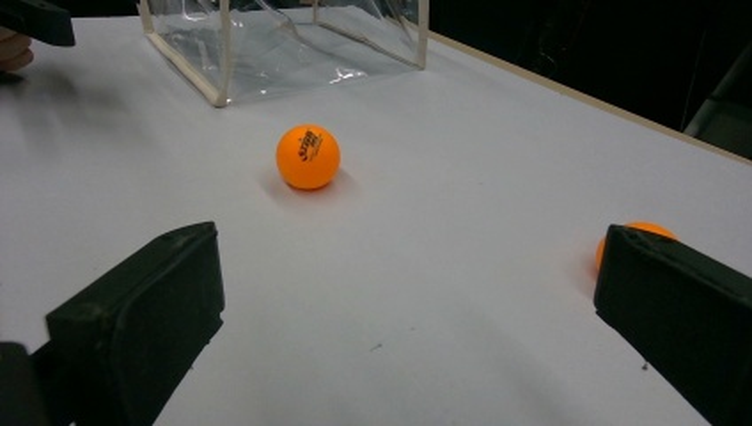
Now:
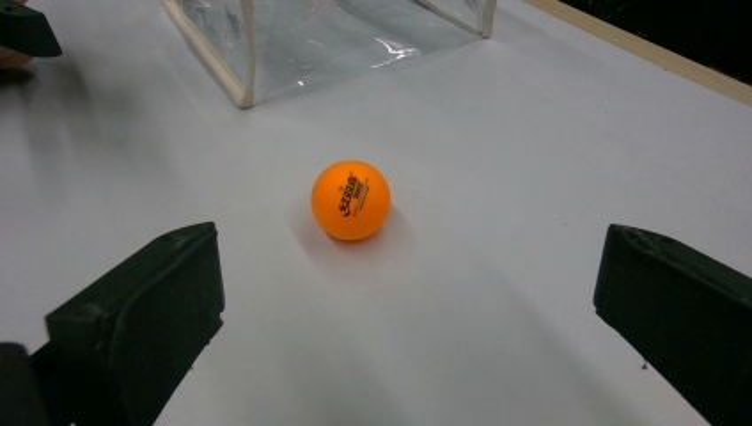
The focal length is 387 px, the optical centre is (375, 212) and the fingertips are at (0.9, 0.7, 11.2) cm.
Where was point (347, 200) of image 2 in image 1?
[305, 148]
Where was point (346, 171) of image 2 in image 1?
[304, 128]
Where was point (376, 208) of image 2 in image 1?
[328, 159]
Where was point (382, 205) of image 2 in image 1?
[333, 157]
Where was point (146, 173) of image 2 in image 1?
[131, 146]
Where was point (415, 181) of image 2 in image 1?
[361, 156]
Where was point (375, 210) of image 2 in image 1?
[327, 160]
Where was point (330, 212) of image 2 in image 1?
[291, 160]
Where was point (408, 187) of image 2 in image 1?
[356, 160]
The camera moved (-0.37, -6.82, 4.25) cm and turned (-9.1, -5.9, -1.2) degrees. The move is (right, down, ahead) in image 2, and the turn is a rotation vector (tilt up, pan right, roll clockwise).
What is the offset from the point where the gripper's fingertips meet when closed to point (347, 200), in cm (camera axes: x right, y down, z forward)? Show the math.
Same point in image 1: (305, 148)
Lens distortion: small
Without the rotation = (305, 148) rotated by (9.1, 5.9, 1.2) degrees = (346, 83)
Disparity in y = 83 - 200 = -117 px
Pixels from centre = 83 - 212 = -129 px
Depth = (focal length * move down - pixels from centre * move ahead) / disparity = (387 * (-6.82) - (-129) * 4.25) / (-117) = (-2639.34 - (-548.25)) / (-117) = -2091.09 / (-117) = 17.9 cm
Right of the camera = (x - centre x) * depth / focal length = (347 - 375) * 17.9 / 387 = -1.3 cm
Down from the camera = (y - centre y) * depth / focal length = (200 - 212) * 17.9 / 387 = -0.6 cm
From the fingertips = (right, down, depth) - fingertips = (-1.3, -0.6, 17.9) - (0.9, 0.7, 11.2) = (-2.2, -1.3, 6.7) cm
If I closed now, would that point be between the fingertips? no
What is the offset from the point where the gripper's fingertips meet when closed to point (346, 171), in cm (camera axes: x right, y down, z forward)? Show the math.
Same point in image 1: (304, 128)
Lens distortion: small
Without the rotation = (304, 128) rotated by (9.1, 5.9, 1.2) degrees = (345, 61)
Disparity in y = 61 - 171 = -110 px
Pixels from centre = 61 - 212 = -151 px
Depth = (focal length * move down - pixels from centre * move ahead) / disparity = (387 * (-6.82) - (-151) * 4.25) / (-110) = (-2639.34 - (-641.75)) / (-110) = -1997.59 / (-110) = 18.2 cm
Right of the camera = (x - centre x) * depth / focal length = (346 - 375) * 18.2 / 387 = -1.4 cm
Down from the camera = (y - centre y) * depth / focal length = (171 - 212) * 18.2 / 387 = -1.9 cm
From the fingertips = (right, down, depth) - fingertips = (-1.4, -1.9, 18.2) - (0.9, 0.7, 11.2) = (-2.3, -2.6, 7.0) cm
If I closed now, would that point be between the fingertips? no
